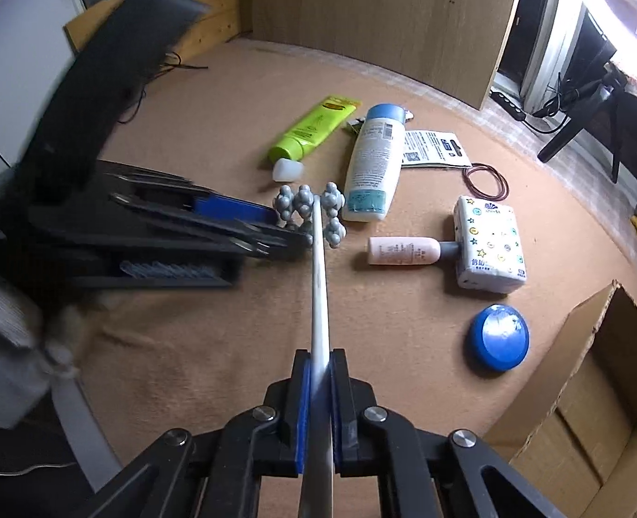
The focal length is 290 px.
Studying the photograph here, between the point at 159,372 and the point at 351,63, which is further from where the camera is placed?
the point at 351,63

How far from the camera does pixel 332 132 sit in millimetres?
302

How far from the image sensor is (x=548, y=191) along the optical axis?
24.7cm

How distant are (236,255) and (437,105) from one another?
0.359 meters

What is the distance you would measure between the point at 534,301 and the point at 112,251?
0.273m

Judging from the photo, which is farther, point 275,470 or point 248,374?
point 248,374

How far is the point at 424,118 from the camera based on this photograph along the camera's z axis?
0.310 metres

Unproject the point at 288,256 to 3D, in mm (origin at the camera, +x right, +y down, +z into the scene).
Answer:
(-17, -1, 162)

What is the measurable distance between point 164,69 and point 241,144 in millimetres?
460

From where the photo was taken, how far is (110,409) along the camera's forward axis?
6.82 inches

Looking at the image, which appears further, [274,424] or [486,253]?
[486,253]

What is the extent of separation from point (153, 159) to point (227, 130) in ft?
0.348

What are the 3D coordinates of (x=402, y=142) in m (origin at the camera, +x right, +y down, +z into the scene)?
(0.079, -0.112, 0.248)

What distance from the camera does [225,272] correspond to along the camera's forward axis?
10.2 cm

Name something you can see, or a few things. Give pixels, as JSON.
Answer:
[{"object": "open cardboard box", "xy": [620, 380]}, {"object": "long white handle", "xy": [320, 287]}]

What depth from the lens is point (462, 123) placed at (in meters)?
0.305

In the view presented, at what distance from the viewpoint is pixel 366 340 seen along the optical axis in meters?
0.190

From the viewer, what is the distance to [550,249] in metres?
0.212
